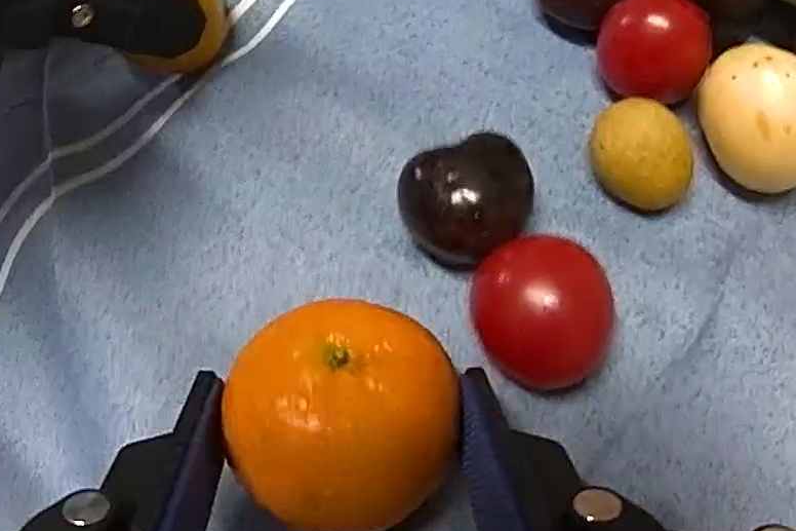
**Which lies at the greater depth: the red fruit at (651, 36) or the bright orange mandarin at (344, 397)?**
the red fruit

**Width across the small dark fruit at (464, 198), please.**
0.030 m

**What distance separates the small dark fruit at (464, 198) from the camera?**
0.133 m

